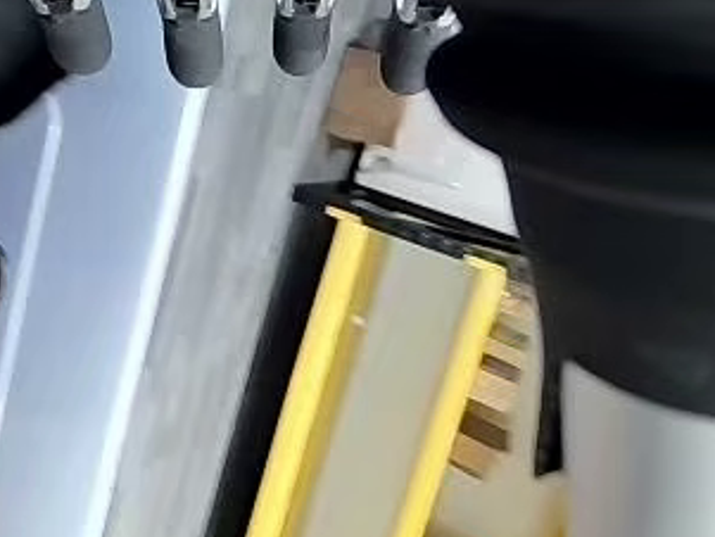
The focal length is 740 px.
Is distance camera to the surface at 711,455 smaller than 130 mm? Yes
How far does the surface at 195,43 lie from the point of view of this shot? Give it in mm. 168 mm
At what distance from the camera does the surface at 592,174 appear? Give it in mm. 60 mm
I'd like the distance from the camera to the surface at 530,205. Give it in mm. 68 mm
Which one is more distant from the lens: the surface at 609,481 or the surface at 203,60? The surface at 203,60
